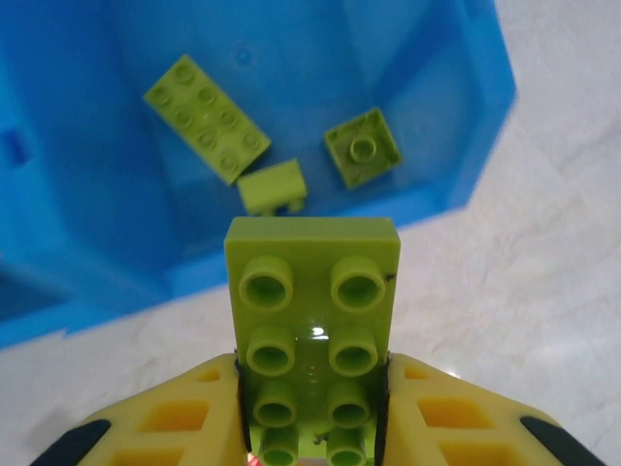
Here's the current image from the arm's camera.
The true length of the lime green lego at (186, 97), not its pixel size, is 2.5 inches.
When the lime green lego at (186, 97) and the blue bin are compared by camera distance, the farther is the lime green lego.
The span of the lime green rectangular plastic brick at (277, 186) from edge to edge is 0.8 inches.
For the lime green lego at (186, 97), the width is 1.2 inches.
A ruler laid along the lime green rectangular plastic brick at (277, 186) would read about 1.2 inches.
Relative to the camera, the lime green rectangular plastic brick at (277, 186) sits at a depth of 7.4 inches.
